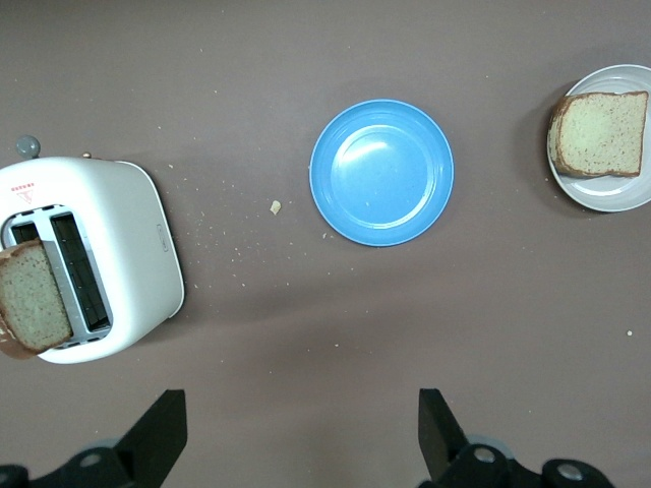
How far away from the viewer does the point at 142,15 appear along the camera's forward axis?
52.7 centimetres

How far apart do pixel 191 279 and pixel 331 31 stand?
0.40 metres

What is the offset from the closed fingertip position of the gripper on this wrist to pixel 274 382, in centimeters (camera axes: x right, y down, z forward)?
(-7.4, 14.5, 44.0)

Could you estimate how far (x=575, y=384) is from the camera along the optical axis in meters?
0.61

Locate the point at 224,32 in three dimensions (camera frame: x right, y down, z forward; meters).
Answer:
(-0.142, -0.294, 0.531)

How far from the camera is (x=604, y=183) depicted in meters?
0.56

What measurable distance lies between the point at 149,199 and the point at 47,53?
0.814 feet

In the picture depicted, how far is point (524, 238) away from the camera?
0.58 meters

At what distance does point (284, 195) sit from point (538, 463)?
58.7cm

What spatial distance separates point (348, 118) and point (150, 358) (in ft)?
1.50

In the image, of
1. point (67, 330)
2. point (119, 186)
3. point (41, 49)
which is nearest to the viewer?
point (67, 330)

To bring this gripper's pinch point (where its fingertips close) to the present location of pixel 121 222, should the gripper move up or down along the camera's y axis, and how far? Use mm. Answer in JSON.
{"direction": "up", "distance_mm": 91}

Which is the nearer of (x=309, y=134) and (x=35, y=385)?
(x=309, y=134)

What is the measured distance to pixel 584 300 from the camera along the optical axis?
0.59 meters

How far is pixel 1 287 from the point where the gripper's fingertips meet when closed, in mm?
339

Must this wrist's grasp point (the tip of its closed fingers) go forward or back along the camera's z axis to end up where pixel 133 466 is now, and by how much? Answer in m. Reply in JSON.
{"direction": "back", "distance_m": 0.052}

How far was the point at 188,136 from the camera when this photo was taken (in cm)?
55.0

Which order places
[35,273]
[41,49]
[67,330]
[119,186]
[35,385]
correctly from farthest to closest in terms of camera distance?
[35,385] → [41,49] → [119,186] → [67,330] → [35,273]

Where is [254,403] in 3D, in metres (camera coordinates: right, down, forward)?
(-0.115, 0.240, 0.609)

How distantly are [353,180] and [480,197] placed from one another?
188 mm

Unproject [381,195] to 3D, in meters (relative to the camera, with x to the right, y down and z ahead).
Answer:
(0.075, -0.075, 0.560)

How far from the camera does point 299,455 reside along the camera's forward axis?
62.3 centimetres

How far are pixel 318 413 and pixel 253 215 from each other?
1.057 feet

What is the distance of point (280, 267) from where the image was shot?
1.901ft

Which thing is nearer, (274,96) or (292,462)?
(274,96)

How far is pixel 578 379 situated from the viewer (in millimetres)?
612

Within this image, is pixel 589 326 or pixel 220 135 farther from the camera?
pixel 589 326
